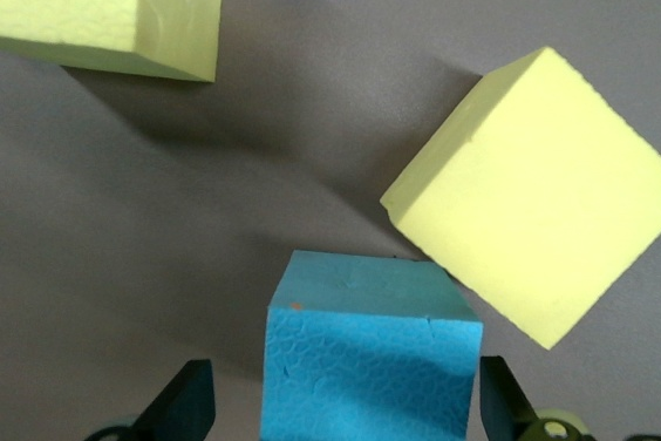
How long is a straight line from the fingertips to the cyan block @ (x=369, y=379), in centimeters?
approx 4.7 centimeters
